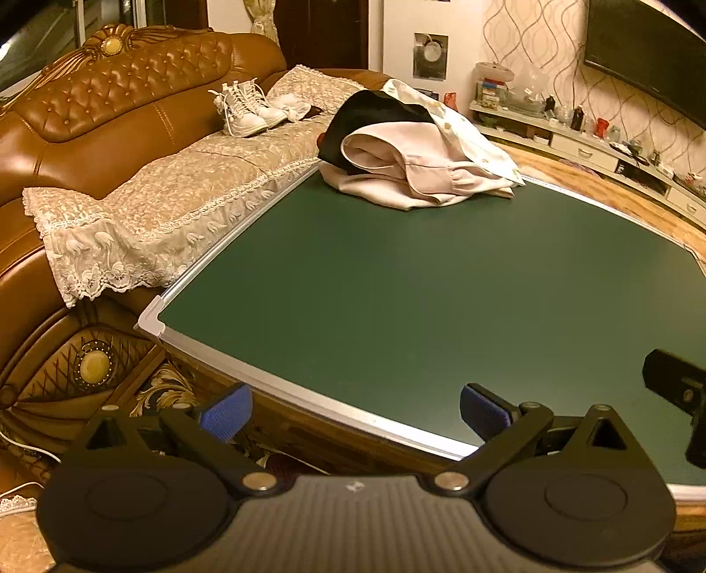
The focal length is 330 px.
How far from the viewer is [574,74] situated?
137.5 cm

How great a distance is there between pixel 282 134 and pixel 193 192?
0.47 meters

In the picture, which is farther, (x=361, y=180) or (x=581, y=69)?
(x=581, y=69)

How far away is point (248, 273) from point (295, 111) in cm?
105.4

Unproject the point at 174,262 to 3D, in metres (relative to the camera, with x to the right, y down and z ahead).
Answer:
(-0.386, -0.084, 0.607)

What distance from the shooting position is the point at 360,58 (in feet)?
6.27

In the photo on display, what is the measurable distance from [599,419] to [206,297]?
354 millimetres

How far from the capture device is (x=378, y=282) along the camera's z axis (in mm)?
352

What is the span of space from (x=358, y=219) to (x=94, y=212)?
1.689 ft

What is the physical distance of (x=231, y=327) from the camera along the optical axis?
0.30m

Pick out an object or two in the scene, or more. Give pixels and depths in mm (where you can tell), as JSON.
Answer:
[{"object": "green mat", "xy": [419, 300], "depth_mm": 333}, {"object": "white dotted shirt", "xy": [459, 132], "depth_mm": 464}, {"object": "brown leather sofa", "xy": [88, 132]}]

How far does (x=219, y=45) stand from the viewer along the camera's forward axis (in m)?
1.05

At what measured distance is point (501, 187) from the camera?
1.595 ft

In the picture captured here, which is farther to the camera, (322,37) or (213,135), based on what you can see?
(322,37)

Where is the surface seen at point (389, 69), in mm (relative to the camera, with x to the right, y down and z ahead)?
(224, -1648, 1880)

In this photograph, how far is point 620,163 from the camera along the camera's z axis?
55.76 inches

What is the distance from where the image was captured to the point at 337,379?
0.865 ft

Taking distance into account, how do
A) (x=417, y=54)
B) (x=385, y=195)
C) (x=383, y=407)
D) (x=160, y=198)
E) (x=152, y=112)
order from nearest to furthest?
(x=383, y=407)
(x=385, y=195)
(x=160, y=198)
(x=152, y=112)
(x=417, y=54)
